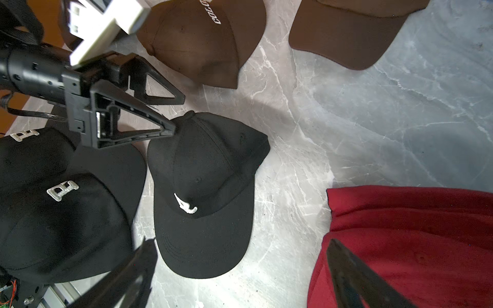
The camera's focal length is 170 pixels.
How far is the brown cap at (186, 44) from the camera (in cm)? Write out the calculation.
Physical span ≈ 20.1 cm
Edge pixels: (142, 44), (257, 44)
Span in the image = 257 - 142 = 115 px
Depth = focal length · physical span / span in the image = 170 · 20.1 / 115 = 29.7 cm
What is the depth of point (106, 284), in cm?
6.5
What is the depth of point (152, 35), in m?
0.277
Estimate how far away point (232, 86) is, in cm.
31.7
